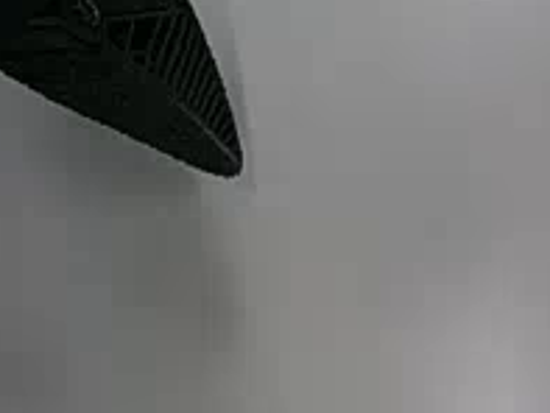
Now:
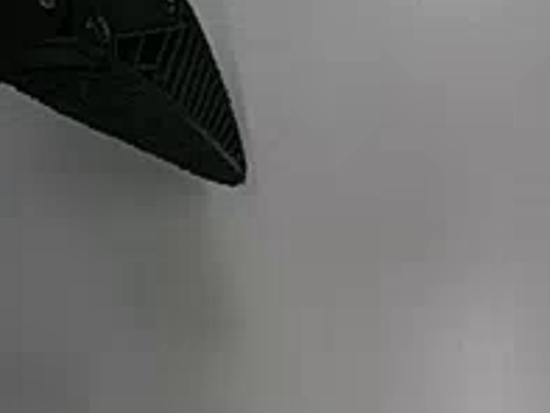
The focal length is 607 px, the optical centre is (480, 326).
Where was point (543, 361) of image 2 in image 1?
[512, 349]
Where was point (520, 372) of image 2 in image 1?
[486, 360]
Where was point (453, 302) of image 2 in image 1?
[409, 281]
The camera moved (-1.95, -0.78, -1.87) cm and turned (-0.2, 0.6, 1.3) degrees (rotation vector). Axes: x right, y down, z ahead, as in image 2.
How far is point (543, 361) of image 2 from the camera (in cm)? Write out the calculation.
Match in image 1: (512, 349)
Lens distortion: small
Corrected for the turn = (512, 349) rotated by (0.2, -0.6, -1.3) degrees = (506, 346)
Parallax in x = 506 - 543 = -37 px
Pixels from centre = 506 - 480 = 26 px
Depth = (focal length * move right - pixels from centre * move ahead) / parallax = (607 * (-1.95) - 26 * (-1.87)) / (-37) = (-1183.65 - (-48.62)) / (-37) = -1135.03 / (-37) = 30.7 cm
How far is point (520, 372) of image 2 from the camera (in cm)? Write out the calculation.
Match in image 1: (486, 360)
Lens distortion: small
Corrected for the turn = (486, 360) rotated by (0.2, -0.6, -1.3) degrees = (480, 358)
Parallax in x = 480 - 520 = -40 px
Pixels from centre = 480 - 480 = 0 px
Depth = (focal length * move right - pixels from centre * move ahead) / parallax = (607 * (-1.95) - 0 * (-1.87)) / (-40) = (-1183.65 - 0) / (-40) = -1183.65 / (-40) = 29.6 cm
